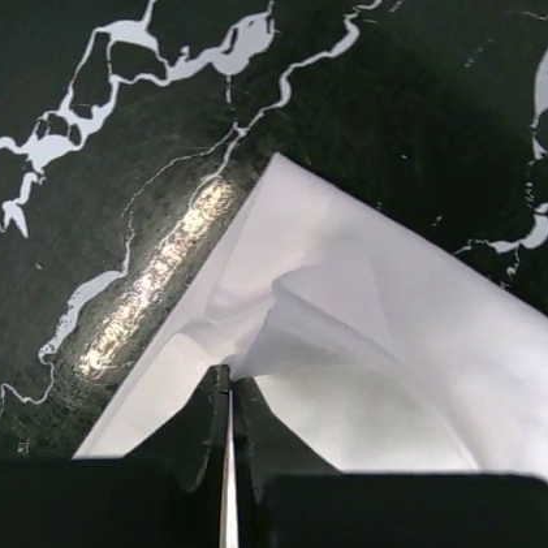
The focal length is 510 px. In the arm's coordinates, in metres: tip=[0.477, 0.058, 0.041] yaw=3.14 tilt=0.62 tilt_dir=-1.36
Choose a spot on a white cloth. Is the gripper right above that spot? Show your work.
White cloth: at (401, 363)
Going straight down, the gripper lands at: (244, 358)
Error right in the picture ≈ 0.051 m
Error up in the picture ≈ 0.001 m
Picture right, in the arm's axes = (cos(yaw), sin(yaw)) = (cos(3.14), sin(3.14)) = (-1.000, 0.002)
Picture up, in the arm's axes = (-sin(yaw), cos(yaw)) = (-0.002, -1.000)
Move = error right × picture right + error up × picture up = 0.051 × (-1.000, 0.002) + 0.001 × (-0.002, -1.000) = (-0.051, -0.001) m
New position = tip + move = (0.477, 0.058) + (-0.051, -0.001) = (0.426, 0.057) m
Distance to move = √((-0.051)² + (-0.001)²) = 0.051 m
Lined up (within 0.02 m)? 0.051 ≥ 0.02, so no
